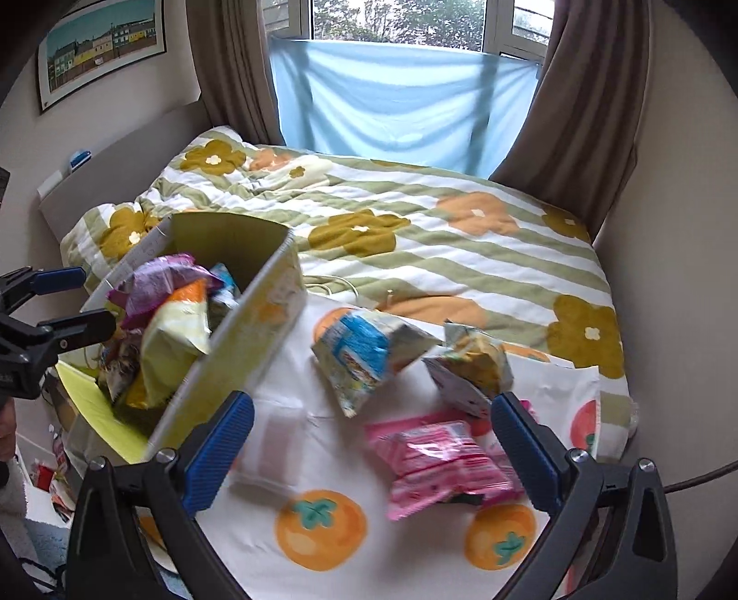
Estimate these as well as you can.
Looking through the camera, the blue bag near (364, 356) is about 0.32 meters away.
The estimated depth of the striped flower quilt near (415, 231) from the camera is 0.91 meters.
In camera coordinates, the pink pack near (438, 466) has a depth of 0.24 meters.
